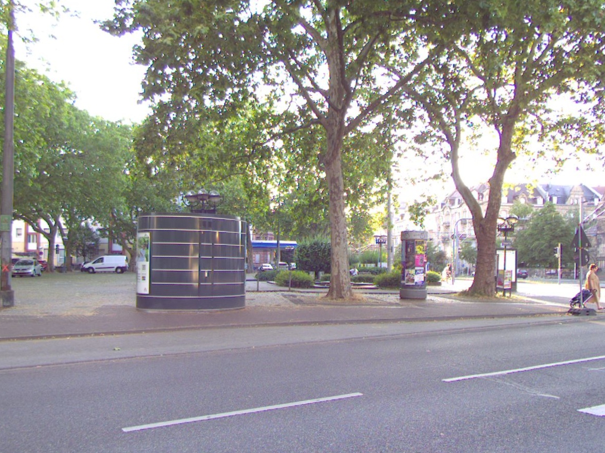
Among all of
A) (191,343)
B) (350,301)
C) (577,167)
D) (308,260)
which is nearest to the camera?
(191,343)

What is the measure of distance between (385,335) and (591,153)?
20476 millimetres

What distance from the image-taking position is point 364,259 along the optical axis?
4671 cm

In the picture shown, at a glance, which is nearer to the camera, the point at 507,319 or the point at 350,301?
the point at 507,319

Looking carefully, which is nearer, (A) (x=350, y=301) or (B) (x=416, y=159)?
(A) (x=350, y=301)

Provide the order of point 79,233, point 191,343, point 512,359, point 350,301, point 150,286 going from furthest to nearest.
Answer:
point 79,233 → point 350,301 → point 150,286 → point 191,343 → point 512,359

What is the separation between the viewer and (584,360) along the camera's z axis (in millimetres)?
8192

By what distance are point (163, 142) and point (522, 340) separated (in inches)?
622

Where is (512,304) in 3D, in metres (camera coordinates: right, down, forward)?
(7.26, 2.62, 18.14)

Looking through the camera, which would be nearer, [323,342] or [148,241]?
[323,342]

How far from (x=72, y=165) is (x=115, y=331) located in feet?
123

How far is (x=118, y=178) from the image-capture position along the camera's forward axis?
138ft

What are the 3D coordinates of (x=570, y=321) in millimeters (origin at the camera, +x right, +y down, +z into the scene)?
(7437, 2563, 14674)

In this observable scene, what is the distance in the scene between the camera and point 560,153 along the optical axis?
28000 mm

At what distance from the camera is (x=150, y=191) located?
57.8 meters

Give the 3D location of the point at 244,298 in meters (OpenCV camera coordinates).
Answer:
(-2.08, 2.46, 17.82)

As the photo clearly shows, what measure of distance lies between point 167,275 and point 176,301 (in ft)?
2.51

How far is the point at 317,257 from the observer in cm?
3942

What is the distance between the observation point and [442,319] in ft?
47.8

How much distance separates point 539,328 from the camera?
12.8 meters

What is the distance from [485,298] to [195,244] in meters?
12.6

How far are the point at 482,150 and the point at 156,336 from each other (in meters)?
28.0

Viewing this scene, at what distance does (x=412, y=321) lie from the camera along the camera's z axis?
1385 centimetres
